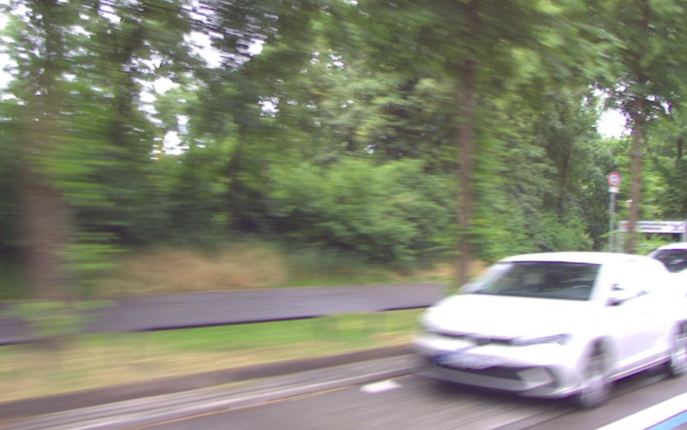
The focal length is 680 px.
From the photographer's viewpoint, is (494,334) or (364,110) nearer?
(494,334)

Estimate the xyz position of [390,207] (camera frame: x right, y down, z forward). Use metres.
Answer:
(1.33, -0.19, 20.34)

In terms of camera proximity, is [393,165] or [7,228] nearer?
[7,228]

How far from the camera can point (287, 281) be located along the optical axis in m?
15.9

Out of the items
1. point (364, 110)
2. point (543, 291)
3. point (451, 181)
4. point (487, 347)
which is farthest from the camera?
point (364, 110)

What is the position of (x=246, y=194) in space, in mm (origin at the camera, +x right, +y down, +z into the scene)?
(-2706, -531, 18635)

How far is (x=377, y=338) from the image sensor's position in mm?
9099

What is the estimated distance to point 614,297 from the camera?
7.42 meters

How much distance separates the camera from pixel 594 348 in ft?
22.5

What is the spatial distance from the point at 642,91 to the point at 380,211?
23.0 feet

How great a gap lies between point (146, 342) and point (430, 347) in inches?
124

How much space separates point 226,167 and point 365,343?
10864mm

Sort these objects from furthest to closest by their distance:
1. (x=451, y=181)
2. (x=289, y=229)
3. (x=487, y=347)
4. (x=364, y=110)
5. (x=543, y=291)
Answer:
1. (x=364, y=110)
2. (x=289, y=229)
3. (x=451, y=181)
4. (x=543, y=291)
5. (x=487, y=347)

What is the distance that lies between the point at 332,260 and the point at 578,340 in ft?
37.1

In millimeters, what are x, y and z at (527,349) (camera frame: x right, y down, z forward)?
(1655, 1195, 6544)

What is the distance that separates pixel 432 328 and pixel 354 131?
72.2 feet

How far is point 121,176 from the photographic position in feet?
52.0

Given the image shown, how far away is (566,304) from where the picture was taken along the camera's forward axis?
699cm

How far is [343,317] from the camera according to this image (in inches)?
432

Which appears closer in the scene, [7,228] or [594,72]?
[7,228]

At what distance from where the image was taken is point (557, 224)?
1788 inches

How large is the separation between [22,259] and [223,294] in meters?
3.97

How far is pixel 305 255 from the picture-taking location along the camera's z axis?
17.1m
